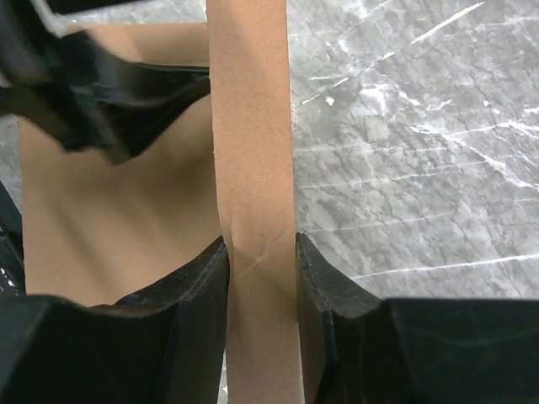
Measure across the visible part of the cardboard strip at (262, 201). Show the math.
Physical size: about 2.8 cm
Edges: (217, 203), (293, 200)
Apparent size = sqrt((293 - 217)^2 + (203 - 200)^2) = 76 px
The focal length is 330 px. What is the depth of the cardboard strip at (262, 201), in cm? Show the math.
Distance = focal length * physical size / apparent size = 330 * 2.8 / 76 = 12.2 cm
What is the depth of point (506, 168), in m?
0.26
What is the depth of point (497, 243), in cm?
26.2
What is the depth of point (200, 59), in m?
0.25
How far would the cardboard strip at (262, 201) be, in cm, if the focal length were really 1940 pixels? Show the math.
Distance = focal length * physical size / apparent size = 1940 * 2.8 / 76 = 71.5 cm
